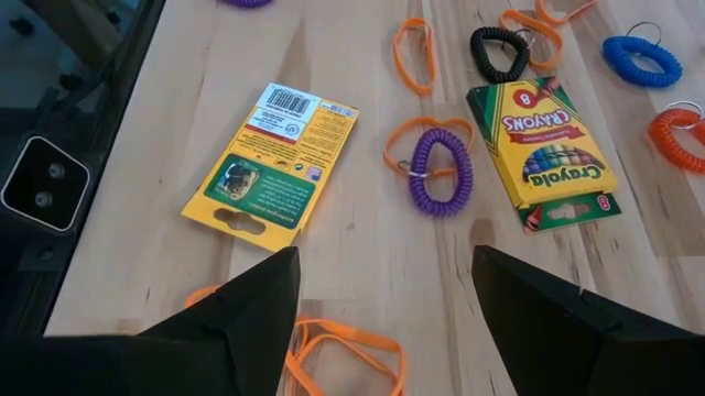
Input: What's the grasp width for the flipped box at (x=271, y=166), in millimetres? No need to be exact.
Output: About 73mm
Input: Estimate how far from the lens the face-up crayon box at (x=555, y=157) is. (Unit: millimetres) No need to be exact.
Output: About 240mm
